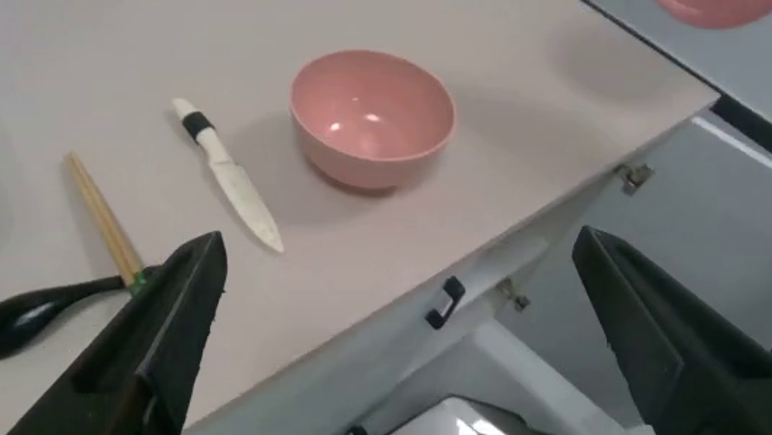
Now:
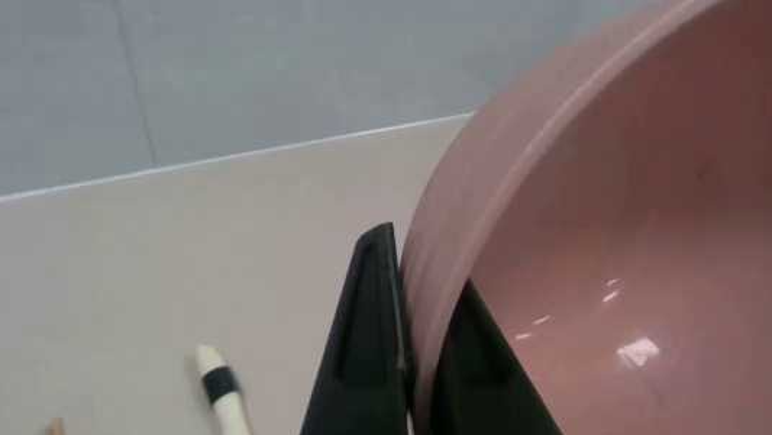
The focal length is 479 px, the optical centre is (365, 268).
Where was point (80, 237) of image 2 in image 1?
[23, 17]
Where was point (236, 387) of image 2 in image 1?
[210, 124]
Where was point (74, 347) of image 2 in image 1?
[61, 105]
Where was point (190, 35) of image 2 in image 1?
out of view
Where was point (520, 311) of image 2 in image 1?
out of view
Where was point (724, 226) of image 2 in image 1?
out of view
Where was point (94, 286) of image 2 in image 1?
[58, 59]
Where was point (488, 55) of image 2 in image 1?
out of view
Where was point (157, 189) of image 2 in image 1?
out of view
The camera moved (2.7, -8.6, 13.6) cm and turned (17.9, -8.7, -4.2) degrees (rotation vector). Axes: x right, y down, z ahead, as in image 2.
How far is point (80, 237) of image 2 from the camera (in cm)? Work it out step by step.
Match in image 1: (23, 17)
Lens distortion: small
Without the rotation = (23, 17) rotated by (-17.9, 8.7, 4.2) degrees = (161, 181)
Parallax in x = 161 - 80 = 81 px
Pixels from centre = 161 - 365 = -204 px
Depth = (focal length · move right - pixels from centre · move ahead) / parallax = (479 · 2.7 - (-204) · 13.6) / 81 = (1293.3 - (-2774.4)) / 81 = 4067.7 / 81 = 50.2 cm
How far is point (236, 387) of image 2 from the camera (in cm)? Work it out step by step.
Match in image 1: (210, 124)
Lens distortion: small
Without the rotation = (210, 124) rotated by (-17.9, 8.7, 4.2) degrees = (297, 273)
Parallax in y = 273 - 387 = -114 px
Pixels from centre = 273 - 268 = 5 px
Depth = (focal length · move down - pixels from centre · move ahead) / parallax = (479 · (-8.6) - 5 · 13.6) / (-114) = (-4119.4 - 68) / (-114) = -4187.4 / (-114) = 36.7 cm
